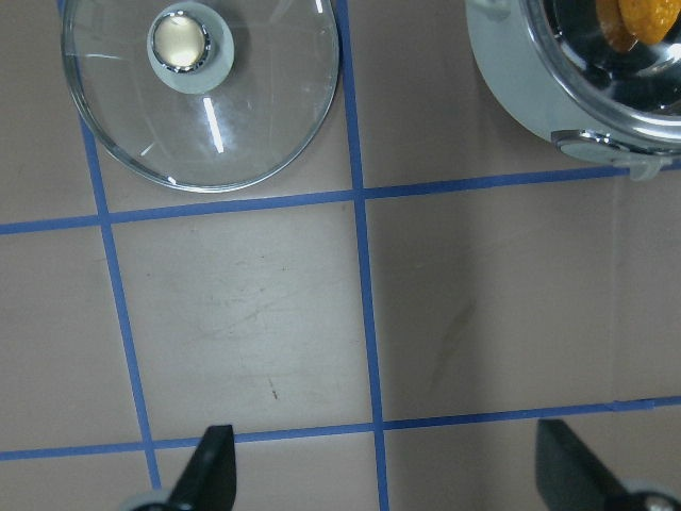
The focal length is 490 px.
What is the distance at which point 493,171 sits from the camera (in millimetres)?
448

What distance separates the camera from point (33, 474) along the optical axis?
1.694 feet

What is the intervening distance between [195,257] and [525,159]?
318 mm

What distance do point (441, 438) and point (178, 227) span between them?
335mm

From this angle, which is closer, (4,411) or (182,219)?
(182,219)

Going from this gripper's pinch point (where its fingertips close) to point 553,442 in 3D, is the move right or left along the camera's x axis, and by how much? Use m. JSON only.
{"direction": "right", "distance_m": 0.044}

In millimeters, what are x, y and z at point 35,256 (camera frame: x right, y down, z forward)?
(-294, 1, 466)

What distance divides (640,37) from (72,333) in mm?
555

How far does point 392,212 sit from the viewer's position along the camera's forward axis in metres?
0.456

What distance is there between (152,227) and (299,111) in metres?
0.174

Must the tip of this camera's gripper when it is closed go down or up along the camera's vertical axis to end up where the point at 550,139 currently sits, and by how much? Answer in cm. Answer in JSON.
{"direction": "up", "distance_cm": 15.0}

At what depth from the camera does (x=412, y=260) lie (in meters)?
0.466

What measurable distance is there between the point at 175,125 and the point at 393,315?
0.267 meters

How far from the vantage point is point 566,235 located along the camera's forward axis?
0.460 m

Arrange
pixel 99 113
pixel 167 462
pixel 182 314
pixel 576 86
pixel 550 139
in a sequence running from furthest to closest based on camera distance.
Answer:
pixel 167 462 > pixel 182 314 > pixel 99 113 > pixel 550 139 > pixel 576 86

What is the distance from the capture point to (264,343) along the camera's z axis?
19.05 inches

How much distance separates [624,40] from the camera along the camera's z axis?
381 millimetres

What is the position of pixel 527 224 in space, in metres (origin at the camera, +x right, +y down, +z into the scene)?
(0.169, -0.028, 0.458)

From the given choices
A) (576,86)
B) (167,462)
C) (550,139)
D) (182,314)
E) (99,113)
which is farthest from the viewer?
(167,462)

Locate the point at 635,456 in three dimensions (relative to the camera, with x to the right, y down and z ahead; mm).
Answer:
(302, 209, 509)

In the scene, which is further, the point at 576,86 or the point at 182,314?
the point at 182,314

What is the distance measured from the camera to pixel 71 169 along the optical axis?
449 mm

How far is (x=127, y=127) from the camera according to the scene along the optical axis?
44.0 centimetres

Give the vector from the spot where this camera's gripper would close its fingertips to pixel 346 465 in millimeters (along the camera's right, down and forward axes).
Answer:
(-11, 161, 352)

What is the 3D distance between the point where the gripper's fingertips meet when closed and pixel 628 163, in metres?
0.304

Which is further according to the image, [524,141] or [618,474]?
[618,474]

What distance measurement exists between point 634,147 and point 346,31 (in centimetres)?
24.6
